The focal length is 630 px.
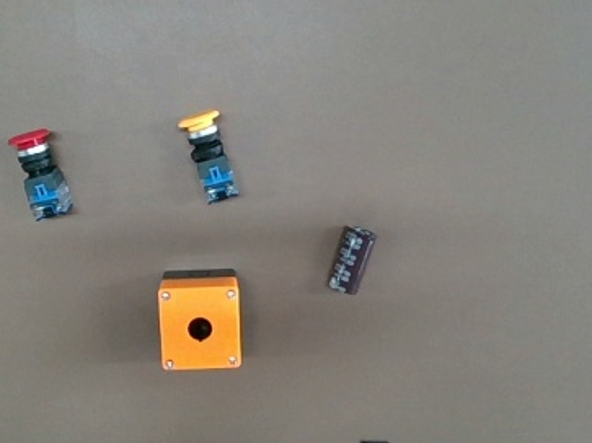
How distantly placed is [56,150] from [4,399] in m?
0.265

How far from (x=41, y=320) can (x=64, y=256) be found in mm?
71

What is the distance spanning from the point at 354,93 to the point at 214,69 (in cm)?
13.4

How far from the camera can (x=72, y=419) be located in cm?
62.9

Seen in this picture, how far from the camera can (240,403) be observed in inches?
25.60

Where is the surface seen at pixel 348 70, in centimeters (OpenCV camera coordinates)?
(4.7, -14.1, 60.0)

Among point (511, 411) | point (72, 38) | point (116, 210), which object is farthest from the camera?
point (511, 411)

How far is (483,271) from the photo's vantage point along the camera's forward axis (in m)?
0.658

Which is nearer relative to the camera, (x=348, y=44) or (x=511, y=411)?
(x=348, y=44)

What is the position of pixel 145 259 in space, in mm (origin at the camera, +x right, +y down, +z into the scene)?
(-148, 38, 608)

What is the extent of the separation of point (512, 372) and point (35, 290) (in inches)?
19.57

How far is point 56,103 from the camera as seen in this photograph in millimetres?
567

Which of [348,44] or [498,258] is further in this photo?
[498,258]

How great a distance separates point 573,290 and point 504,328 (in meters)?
0.078

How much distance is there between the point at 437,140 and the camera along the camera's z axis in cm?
62.5

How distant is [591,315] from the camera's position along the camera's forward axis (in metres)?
0.683

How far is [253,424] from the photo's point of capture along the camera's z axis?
657mm

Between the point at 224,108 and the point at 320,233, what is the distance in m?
0.153

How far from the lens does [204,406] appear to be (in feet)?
2.118

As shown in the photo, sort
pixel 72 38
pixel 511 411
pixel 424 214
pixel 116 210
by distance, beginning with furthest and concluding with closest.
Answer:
pixel 511 411
pixel 424 214
pixel 116 210
pixel 72 38

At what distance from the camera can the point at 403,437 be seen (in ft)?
2.240

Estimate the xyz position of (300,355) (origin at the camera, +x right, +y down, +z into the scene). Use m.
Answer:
(0.004, 0.138, 0.649)

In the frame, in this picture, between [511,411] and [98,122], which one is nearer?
[98,122]
